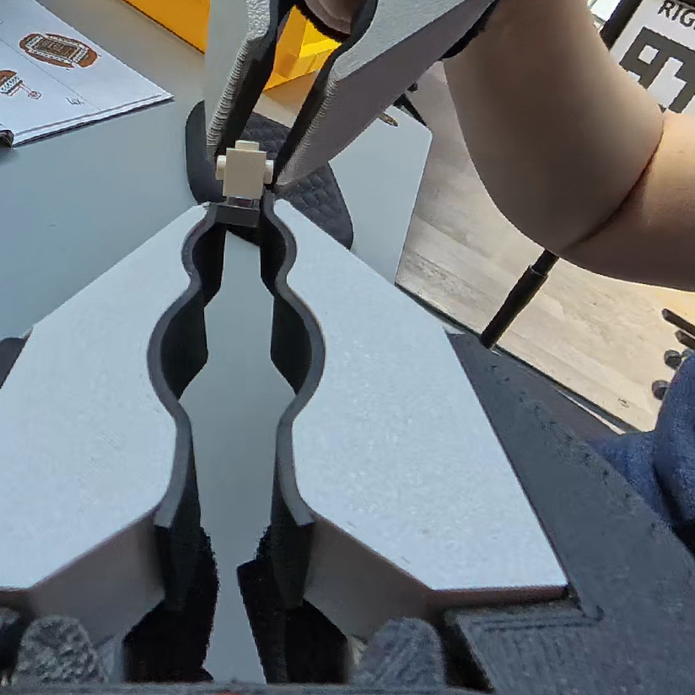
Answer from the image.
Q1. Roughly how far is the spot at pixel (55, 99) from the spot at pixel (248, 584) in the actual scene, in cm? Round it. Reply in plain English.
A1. The Euclidean distance from the spot at pixel (55, 99) to the spot at pixel (248, 584) measures 35 cm.

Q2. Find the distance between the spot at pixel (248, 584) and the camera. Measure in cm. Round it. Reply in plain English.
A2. Seen from the camera, the spot at pixel (248, 584) lies at a depth of 25 cm.

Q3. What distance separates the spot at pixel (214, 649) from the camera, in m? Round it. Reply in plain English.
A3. Along the camera's viewing axis, the spot at pixel (214, 649) is 0.24 m out.

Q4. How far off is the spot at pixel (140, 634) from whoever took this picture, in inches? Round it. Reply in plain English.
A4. Relative to the camera, the spot at pixel (140, 634) sits at a depth of 8 in.

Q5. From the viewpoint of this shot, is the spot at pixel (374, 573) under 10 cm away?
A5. yes

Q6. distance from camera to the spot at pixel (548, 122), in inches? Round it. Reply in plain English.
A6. Along the camera's viewing axis, the spot at pixel (548, 122) is 13 in out.

